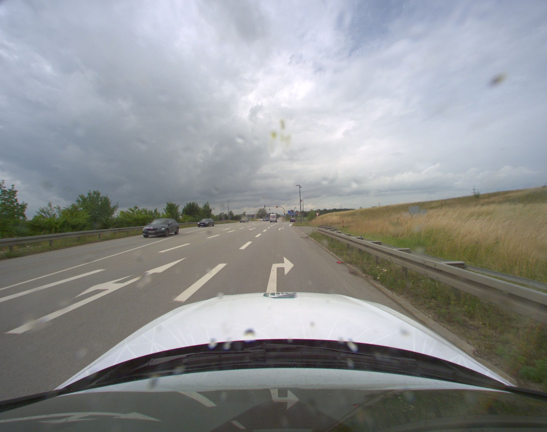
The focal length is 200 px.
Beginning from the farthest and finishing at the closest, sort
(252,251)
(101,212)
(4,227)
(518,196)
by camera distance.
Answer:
1. (518,196)
2. (101,212)
3. (4,227)
4. (252,251)

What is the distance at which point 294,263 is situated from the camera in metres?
6.83

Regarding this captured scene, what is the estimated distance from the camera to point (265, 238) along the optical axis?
618 inches

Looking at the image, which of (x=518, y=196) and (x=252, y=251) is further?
(x=518, y=196)

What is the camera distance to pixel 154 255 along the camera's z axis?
8.68m

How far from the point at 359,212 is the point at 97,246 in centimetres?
4459

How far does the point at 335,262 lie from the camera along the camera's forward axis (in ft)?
22.7

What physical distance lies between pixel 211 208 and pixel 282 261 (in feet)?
185

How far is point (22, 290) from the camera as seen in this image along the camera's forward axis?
4.63 metres

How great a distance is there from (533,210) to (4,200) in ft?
118

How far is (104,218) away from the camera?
78.3 feet

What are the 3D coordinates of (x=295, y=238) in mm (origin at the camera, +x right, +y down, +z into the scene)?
(1347, 1730, 15437)

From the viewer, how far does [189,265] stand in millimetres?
6829

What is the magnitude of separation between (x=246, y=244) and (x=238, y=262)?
4900 mm

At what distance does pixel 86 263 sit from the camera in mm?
7371

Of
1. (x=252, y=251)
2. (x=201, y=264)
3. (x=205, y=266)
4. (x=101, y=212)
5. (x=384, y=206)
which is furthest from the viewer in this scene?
(x=384, y=206)

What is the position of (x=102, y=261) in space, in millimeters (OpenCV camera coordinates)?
(-6619, 1738, 7745)

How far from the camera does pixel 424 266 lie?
134 inches

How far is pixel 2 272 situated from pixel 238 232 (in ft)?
53.2

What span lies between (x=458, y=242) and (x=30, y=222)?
82.9ft

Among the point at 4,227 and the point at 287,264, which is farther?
the point at 4,227

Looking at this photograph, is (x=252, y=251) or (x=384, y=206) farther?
(x=384, y=206)

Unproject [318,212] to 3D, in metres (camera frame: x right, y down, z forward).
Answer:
(15.20, -0.96, 74.76)
